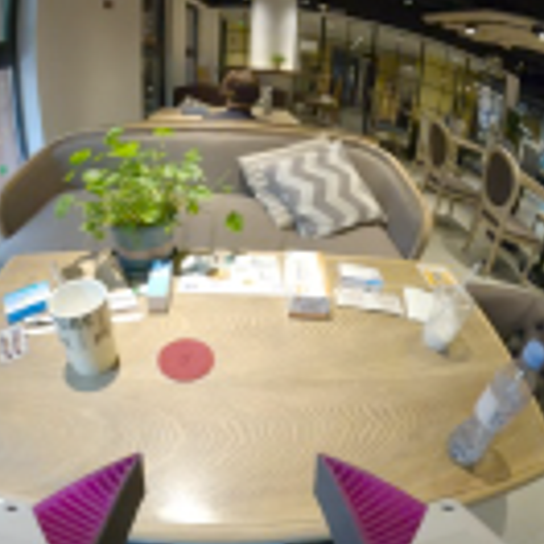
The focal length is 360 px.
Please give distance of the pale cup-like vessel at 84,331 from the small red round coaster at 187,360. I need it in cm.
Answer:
17.6 centimetres
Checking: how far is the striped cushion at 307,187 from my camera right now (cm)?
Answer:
145.8 centimetres.
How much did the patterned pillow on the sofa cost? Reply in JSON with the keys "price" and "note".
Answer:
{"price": null, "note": "The photo doesn't show what the pillow cost."}
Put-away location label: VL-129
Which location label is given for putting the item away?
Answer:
The put-away location label is VL-129.
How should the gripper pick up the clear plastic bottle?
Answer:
Grip it gently around the middle and keep it upright, so the thin plastic isn't crushed.
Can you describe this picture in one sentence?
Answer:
A gripper with two magenta ribbed fingers faces a wooden table holding various items, with a curved sofa and a room of chairs behind it.
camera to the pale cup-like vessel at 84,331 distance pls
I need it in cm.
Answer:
Somewhere near 43.9 centimetres.
